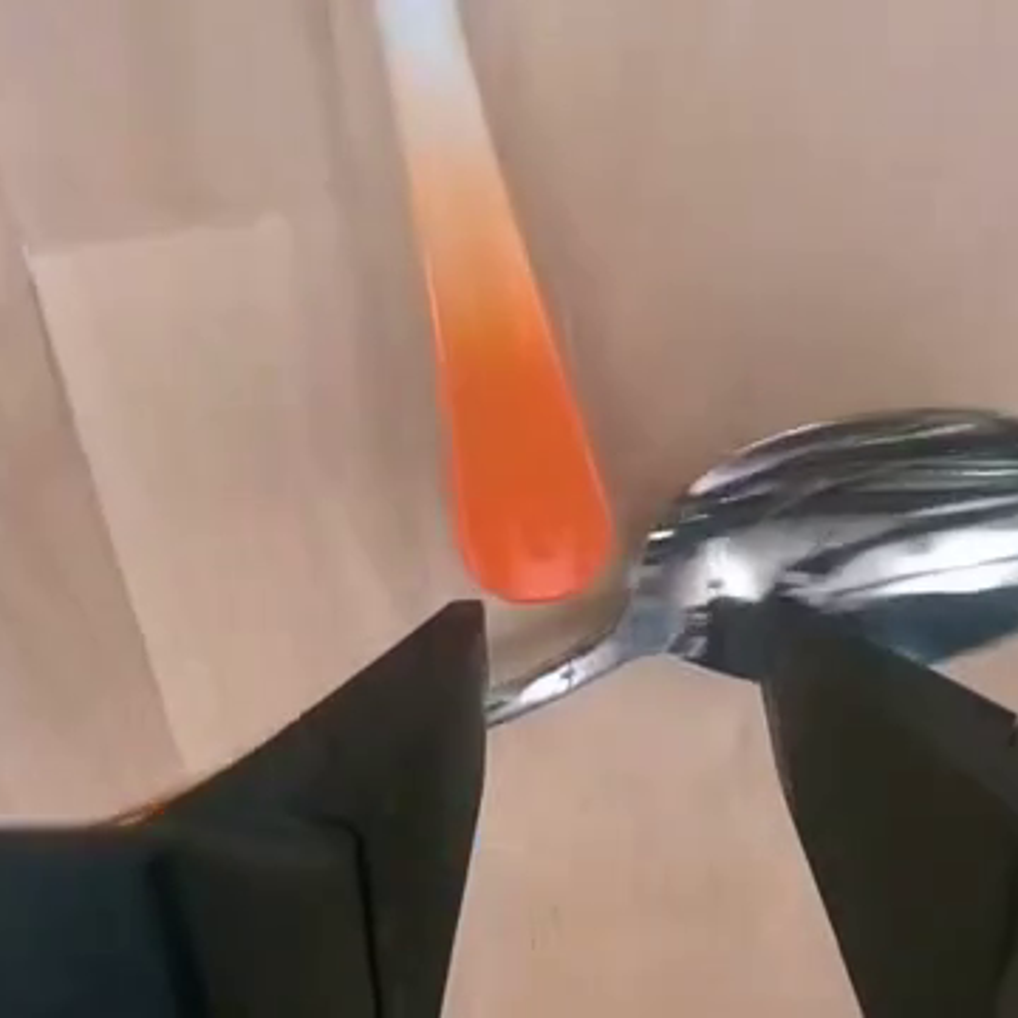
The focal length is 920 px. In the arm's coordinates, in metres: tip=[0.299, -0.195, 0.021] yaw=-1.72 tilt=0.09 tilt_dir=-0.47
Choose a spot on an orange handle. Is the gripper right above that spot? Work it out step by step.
Orange handle: at (493, 400)
Spot straight below the gripper: (588, 580)
Offset right in the image ≈ -0.014 m
Offset up in the image ≈ 0.027 m
Image right, in the arm's axes = (cos(yaw), sin(yaw)) = (cos(-1.72), sin(-1.72)) = (-0.149, -0.989)
Image up, in the arm's axes = (-sin(yaw), cos(yaw)) = (0.989, -0.149)
Move = offset right × image right + offset up × image up = -0.014 × (-0.149, -0.989) + 0.027 × (0.989, -0.149) = (0.029, 0.010) m
Goal = tip + move = (0.299, -0.195) + (0.029, 0.010) = (0.328, -0.185) m
Length of the move = √(0.029² + 0.010²) = 0.031 m
Lined up (within 0.02 m)? 0.031 ≥ 0.02, so no
